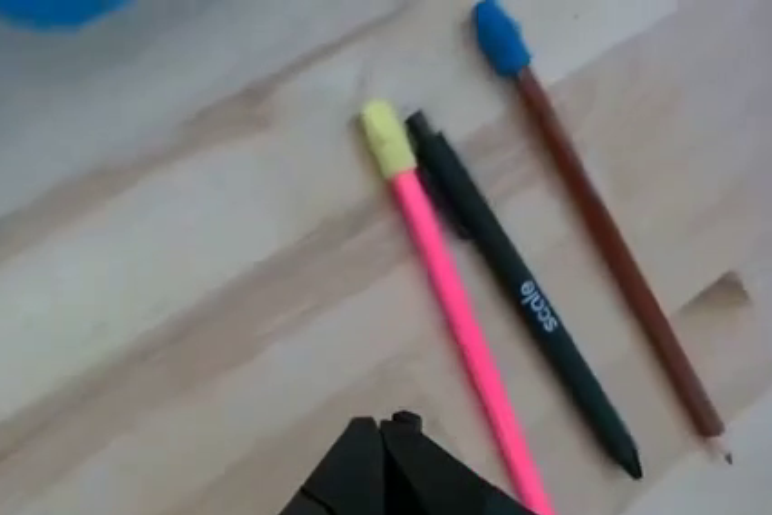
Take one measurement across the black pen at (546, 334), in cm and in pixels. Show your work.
Physical span ≈ 13.5 cm
Edges: (407, 120), (640, 477)
Apparent span = sqrt((640 - 407)^2 + (477 - 120)^2) = 426 px
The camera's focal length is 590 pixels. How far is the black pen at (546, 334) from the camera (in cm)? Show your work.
Distance = focal length * physical span / apparent span = 590 * 13.5 / 426 = 18.7 cm
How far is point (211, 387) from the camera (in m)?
0.167
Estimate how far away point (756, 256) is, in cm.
20.7
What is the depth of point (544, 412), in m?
0.188
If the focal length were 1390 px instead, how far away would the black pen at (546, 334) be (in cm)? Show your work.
Distance = focal length * physical span / apparent span = 1390 * 13.5 / 426 = 44.0 cm
